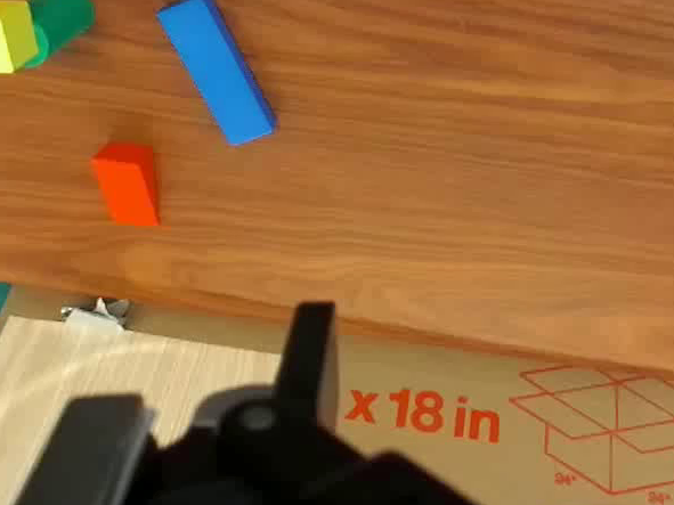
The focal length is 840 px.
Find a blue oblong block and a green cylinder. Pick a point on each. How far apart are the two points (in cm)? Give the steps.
Blue oblong block: pixel (191, 19), depth ≈ 47.7 cm
Green cylinder: pixel (64, 14), depth ≈ 46.8 cm
Gap across the image ≈ 6.8 cm
Depth gap = 47.7 - 46.8 = 0.9 cm
Distance = √(gap across the image² + depth gap²) = √(6.8² + 0.9²) = 6.9 cm
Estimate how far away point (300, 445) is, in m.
0.11
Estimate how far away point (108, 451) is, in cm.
10.4
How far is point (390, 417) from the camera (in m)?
0.59
